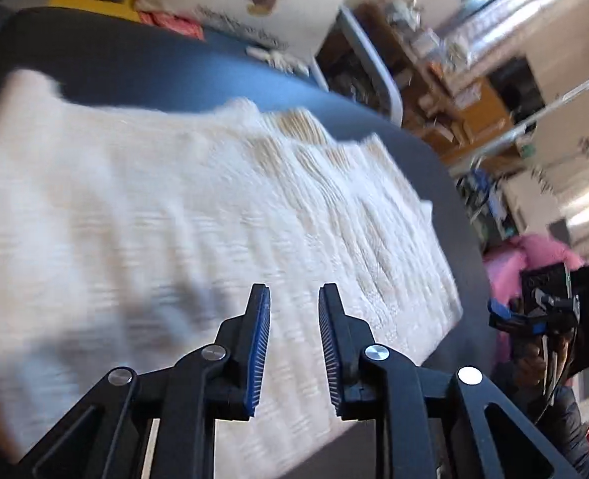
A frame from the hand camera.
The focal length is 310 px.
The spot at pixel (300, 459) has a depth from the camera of 16.0 cm.
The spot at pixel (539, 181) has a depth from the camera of 208.9 cm.
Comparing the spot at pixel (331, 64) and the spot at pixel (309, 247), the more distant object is the spot at pixel (331, 64).
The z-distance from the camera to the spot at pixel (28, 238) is 10.0 cm.
